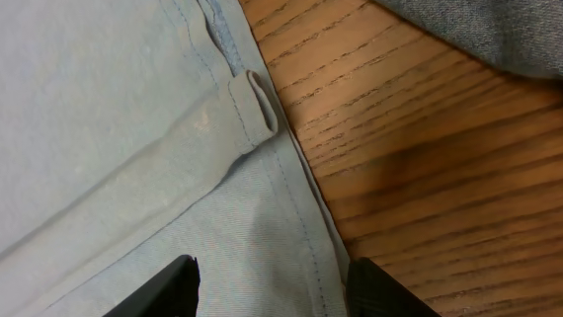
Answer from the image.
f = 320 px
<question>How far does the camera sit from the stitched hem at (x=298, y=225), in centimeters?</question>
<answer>It's roughly 13.8cm from the lens.</answer>
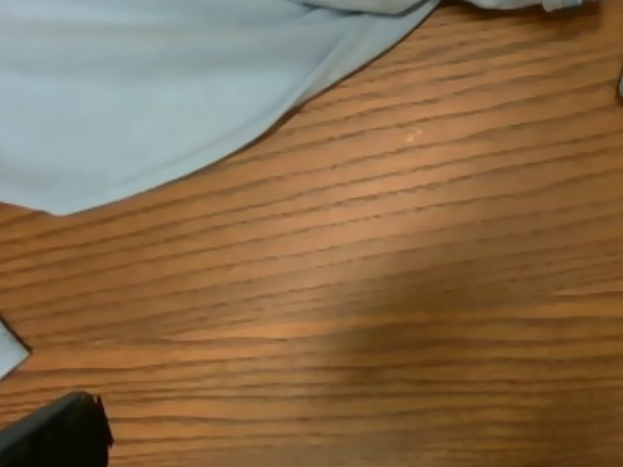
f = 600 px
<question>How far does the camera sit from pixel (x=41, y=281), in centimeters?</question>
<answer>It's roughly 29.3cm from the lens.</answer>
